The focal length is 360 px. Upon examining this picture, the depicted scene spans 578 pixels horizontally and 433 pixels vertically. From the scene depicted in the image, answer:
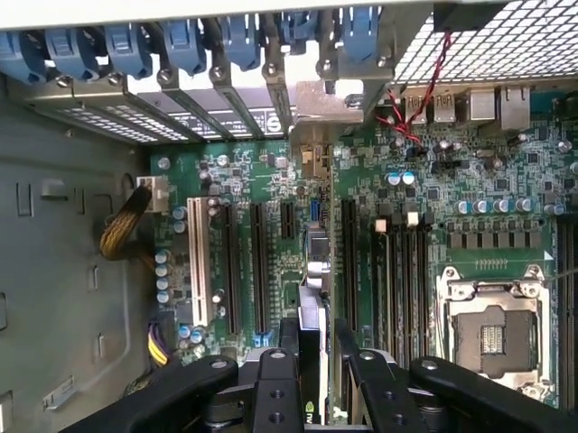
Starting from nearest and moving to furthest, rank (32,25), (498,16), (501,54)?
1. (32,25)
2. (498,16)
3. (501,54)

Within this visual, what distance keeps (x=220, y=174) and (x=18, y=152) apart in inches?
4.67

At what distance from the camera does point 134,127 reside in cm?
18.9

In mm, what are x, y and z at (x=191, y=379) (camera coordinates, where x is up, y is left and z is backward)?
(-44, 27, -97)

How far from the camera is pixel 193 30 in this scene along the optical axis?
0.389 feet

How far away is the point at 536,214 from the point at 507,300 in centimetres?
6.1

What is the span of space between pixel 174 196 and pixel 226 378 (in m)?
0.17

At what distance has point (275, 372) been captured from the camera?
10.2 cm

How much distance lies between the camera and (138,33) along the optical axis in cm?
12.1

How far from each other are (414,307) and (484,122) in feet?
0.41

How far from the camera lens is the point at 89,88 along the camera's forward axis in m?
0.14

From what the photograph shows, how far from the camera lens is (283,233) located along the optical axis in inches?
9.37

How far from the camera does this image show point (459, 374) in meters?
0.11

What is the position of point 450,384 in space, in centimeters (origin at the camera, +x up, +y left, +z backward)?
(-4.8, -4.7, -10.3)

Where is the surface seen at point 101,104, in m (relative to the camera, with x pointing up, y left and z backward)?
(0.048, 0.078, -0.147)

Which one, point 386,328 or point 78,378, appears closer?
point 78,378

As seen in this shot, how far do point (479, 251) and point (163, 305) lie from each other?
220mm

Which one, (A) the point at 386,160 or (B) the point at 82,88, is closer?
(B) the point at 82,88

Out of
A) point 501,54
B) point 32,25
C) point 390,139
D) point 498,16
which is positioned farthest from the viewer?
point 390,139

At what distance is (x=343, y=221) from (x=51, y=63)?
175mm

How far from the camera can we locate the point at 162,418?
8.5 cm

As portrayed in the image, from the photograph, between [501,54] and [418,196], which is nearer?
[501,54]

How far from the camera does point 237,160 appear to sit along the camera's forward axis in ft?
0.80
